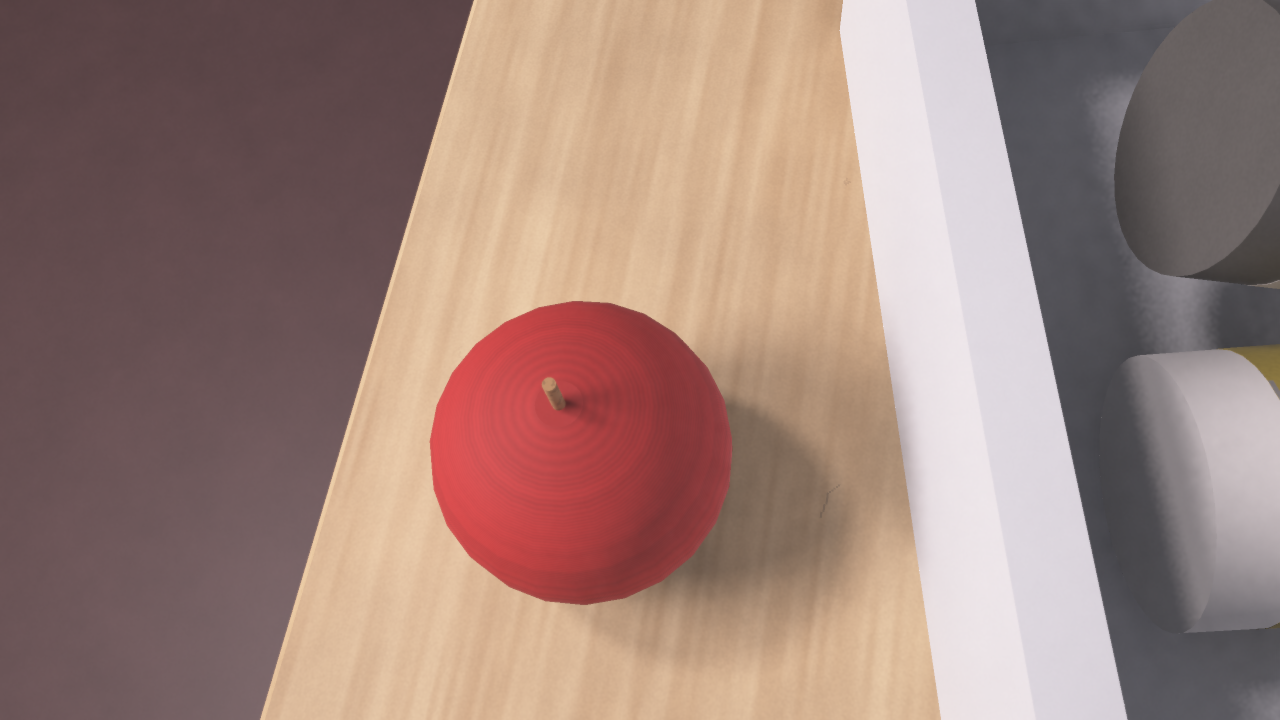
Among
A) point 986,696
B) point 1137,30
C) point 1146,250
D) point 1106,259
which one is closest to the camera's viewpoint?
point 986,696

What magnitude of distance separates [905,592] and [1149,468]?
57mm

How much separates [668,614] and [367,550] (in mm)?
72

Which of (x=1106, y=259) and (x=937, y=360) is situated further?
(x=1106, y=259)

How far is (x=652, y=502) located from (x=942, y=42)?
3.90 inches

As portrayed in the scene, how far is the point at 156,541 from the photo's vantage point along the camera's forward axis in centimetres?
107.9

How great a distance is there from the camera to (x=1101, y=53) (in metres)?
0.270

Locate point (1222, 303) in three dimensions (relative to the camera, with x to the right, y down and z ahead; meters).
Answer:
(0.135, -0.013, 0.241)

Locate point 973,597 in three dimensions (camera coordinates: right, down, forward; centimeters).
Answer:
(5.7, 4.1, 17.8)

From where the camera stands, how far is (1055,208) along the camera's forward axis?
0.255 metres

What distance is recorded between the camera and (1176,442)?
18.7 centimetres

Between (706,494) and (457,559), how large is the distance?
0.071 m

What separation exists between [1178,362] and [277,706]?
199 millimetres

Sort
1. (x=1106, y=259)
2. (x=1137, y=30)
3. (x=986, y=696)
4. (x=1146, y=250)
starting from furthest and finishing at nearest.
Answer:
(x=1137, y=30)
(x=1106, y=259)
(x=1146, y=250)
(x=986, y=696)

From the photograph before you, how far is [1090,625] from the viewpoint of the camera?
0.150 meters

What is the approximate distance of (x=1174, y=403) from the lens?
0.187 meters

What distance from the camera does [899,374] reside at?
9.19 inches

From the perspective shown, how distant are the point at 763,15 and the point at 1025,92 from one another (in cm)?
7.3

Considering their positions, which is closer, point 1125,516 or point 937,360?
point 937,360

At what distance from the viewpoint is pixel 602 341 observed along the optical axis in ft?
0.646

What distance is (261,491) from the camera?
1.088m

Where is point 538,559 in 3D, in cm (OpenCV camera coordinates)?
(-1.9, 3.7, 19.2)

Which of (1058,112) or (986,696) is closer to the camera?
(986,696)
